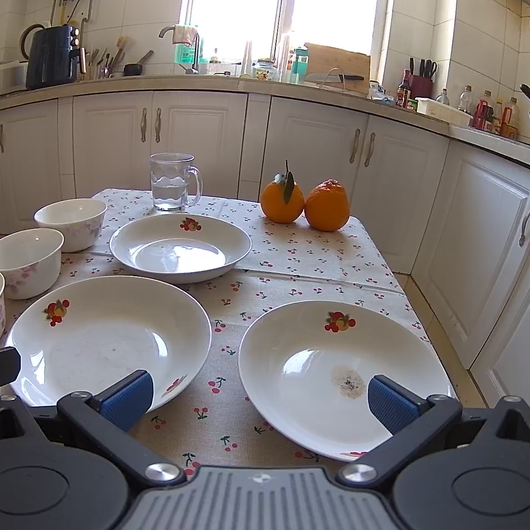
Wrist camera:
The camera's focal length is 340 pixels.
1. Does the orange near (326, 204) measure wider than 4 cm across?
Yes.
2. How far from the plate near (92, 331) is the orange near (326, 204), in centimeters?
42.6
